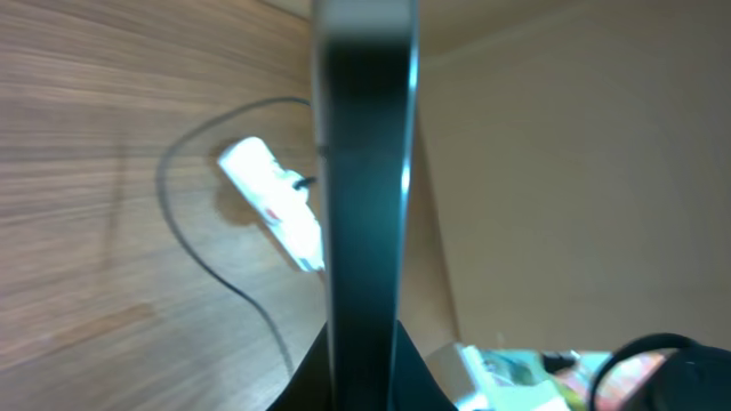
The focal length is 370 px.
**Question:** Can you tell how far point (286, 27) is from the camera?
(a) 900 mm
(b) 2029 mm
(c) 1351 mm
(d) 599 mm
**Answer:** (d)

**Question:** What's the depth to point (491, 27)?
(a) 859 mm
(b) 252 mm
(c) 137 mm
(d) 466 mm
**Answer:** (a)

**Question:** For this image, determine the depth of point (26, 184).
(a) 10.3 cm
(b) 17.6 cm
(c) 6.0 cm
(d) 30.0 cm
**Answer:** (d)

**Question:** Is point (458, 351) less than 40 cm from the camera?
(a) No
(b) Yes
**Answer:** (b)

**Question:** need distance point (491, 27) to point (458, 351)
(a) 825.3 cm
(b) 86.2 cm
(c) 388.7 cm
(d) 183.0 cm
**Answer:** (b)

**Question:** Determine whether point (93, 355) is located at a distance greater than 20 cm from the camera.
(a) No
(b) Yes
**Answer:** (b)

